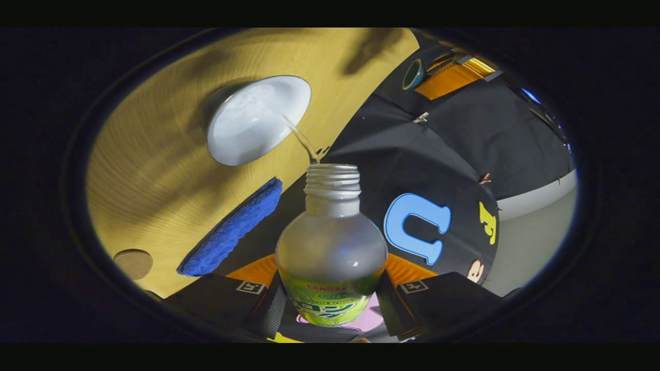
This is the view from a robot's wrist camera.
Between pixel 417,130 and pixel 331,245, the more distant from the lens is pixel 417,130.
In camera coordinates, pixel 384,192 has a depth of 56.3 cm.
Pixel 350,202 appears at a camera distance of 8.9 cm.
